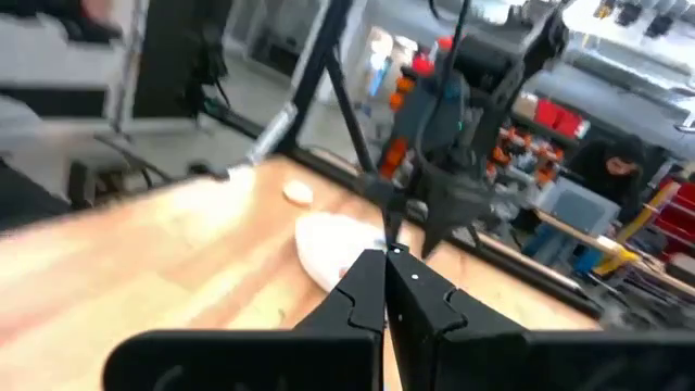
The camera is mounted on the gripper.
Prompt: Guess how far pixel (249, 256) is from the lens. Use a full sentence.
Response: The range from the camera to pixel (249, 256) is 0.389 meters.

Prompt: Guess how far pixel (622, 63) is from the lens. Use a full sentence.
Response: The range from the camera to pixel (622, 63) is 3.802 meters.

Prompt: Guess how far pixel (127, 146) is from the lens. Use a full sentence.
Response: The range from the camera to pixel (127, 146) is 2.313 meters.

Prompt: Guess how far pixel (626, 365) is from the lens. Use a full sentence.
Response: The range from the camera to pixel (626, 365) is 0.034 meters.

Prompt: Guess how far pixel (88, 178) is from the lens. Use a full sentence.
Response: The range from the camera to pixel (88, 178) is 0.328 meters.

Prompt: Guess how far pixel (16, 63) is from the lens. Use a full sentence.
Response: The range from the camera to pixel (16, 63) is 1.737 meters.

